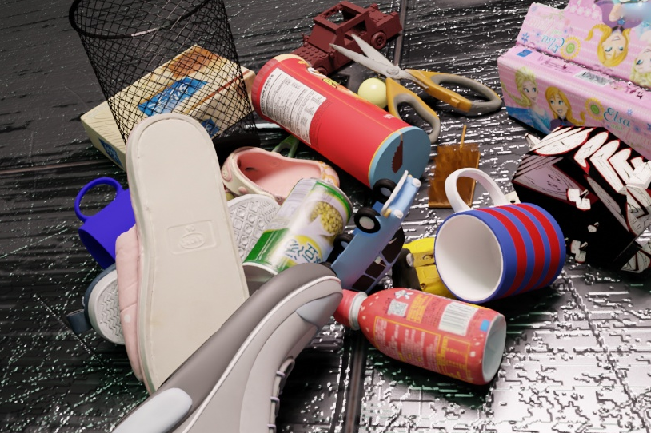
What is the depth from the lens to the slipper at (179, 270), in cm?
65.4
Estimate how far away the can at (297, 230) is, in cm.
71.3
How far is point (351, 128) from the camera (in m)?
0.777
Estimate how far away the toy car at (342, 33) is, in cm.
100.0
